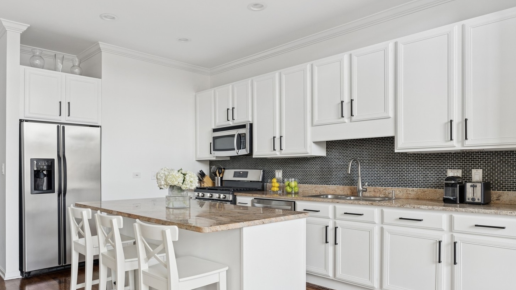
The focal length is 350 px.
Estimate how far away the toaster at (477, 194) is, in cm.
299.8
